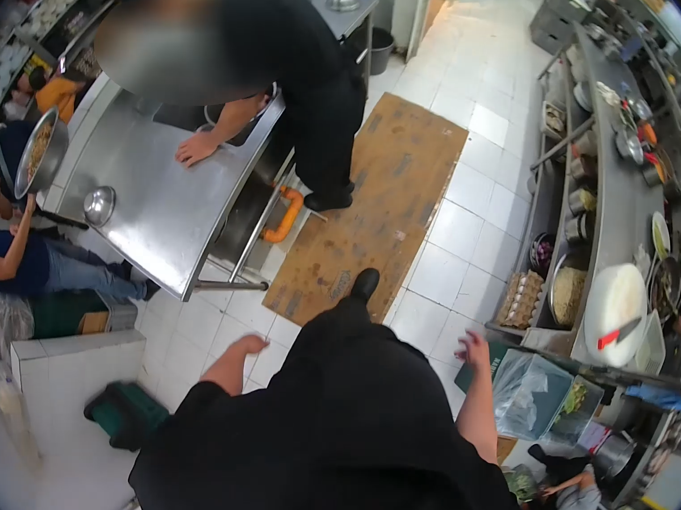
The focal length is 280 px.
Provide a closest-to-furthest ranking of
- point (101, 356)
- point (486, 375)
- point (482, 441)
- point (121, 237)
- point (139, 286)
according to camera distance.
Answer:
1. point (482, 441)
2. point (486, 375)
3. point (121, 237)
4. point (101, 356)
5. point (139, 286)

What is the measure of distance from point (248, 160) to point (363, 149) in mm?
973

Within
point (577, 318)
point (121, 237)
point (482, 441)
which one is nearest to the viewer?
point (482, 441)

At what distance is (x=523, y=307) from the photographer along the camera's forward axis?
1090mm

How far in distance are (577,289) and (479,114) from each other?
134.6cm

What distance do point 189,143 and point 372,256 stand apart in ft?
3.468

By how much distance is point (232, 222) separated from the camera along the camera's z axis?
116.9 centimetres

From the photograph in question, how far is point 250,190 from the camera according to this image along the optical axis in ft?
3.628

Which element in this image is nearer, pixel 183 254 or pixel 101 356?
pixel 183 254

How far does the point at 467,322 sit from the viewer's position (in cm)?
140.0

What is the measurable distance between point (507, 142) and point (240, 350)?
6.435 feet

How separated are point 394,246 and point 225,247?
0.875 meters

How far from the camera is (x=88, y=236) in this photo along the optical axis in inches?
50.43

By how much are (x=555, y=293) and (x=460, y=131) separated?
46.92 inches

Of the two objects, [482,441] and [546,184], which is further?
[546,184]

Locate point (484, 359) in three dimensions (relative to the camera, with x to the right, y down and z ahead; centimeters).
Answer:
(37.0, 26.6, 60.4)

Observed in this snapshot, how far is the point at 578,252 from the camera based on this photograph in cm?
86.0

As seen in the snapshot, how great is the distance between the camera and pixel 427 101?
5.155 feet

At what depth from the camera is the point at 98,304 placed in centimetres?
103.6

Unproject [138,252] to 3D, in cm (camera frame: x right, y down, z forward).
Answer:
(-65.7, -1.2, 72.4)

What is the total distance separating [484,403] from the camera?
48.6cm

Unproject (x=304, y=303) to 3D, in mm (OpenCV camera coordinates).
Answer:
(-192, 258, 1452)

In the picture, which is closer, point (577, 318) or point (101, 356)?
point (577, 318)
